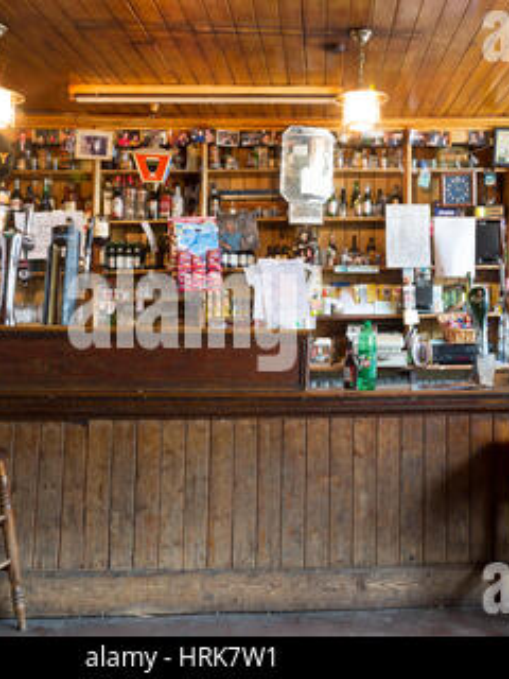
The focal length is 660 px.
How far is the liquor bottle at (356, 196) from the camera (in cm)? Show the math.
Edge pixels: (356, 181), (356, 216)
Actual size ≈ 29.6 cm
Size in the image = 216 − 181 = 35 px
Distance = focal length × actual size ÷ size in the image = 660 × 29.6 ÷ 35 = 558.2 cm
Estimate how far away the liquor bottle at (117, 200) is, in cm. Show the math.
Edge pixels: (117, 180), (117, 219)
Actual size ≈ 32.2 cm
Size in the image = 219 − 180 = 39 px
Distance = focal length × actual size ÷ size in the image = 660 × 32.2 ÷ 39 = 544.9 cm
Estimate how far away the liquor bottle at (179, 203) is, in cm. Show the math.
Edge pixels: (178, 185), (178, 217)
Actual size ≈ 26.4 cm
Size in the image = 217 − 185 = 32 px
Distance = focal length × actual size ÷ size in the image = 660 × 26.4 ÷ 32 = 544.5 cm
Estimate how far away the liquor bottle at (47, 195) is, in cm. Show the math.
Edge pixels: (46, 176), (46, 210)
Actual size ≈ 29.1 cm
Size in the image = 210 − 176 = 34 px
Distance = focal length × actual size ÷ size in the image = 660 × 29.1 ÷ 34 = 564.9 cm
